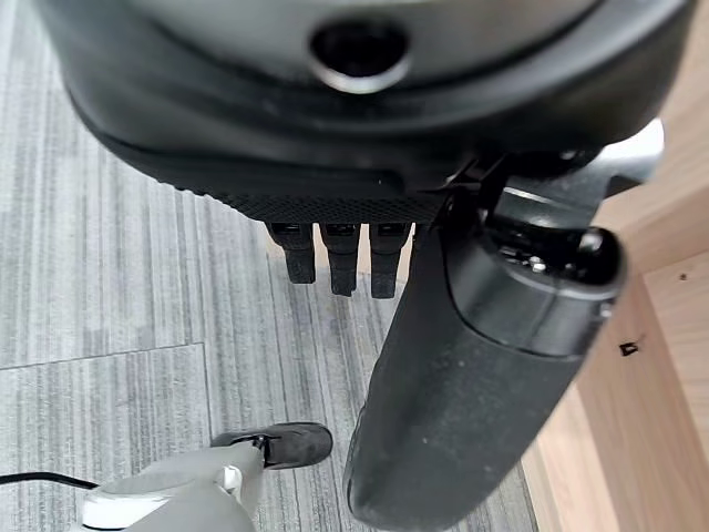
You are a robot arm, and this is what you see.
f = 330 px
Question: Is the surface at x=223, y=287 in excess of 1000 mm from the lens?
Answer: no

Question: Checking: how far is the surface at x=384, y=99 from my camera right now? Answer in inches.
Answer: about 1.9 in

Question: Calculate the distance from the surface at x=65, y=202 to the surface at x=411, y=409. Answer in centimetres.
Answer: about 70.6 cm

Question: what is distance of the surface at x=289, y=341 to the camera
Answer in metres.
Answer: about 0.558 m

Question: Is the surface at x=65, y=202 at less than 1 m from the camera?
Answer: yes

